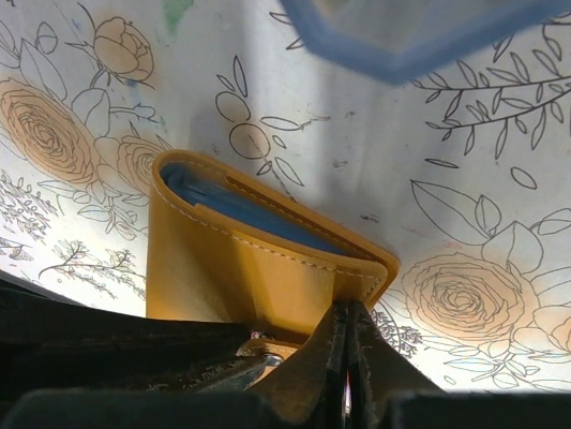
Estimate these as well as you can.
Question: Next: overall length of the wallet. Reply in plain English.
Answer: around 77 mm

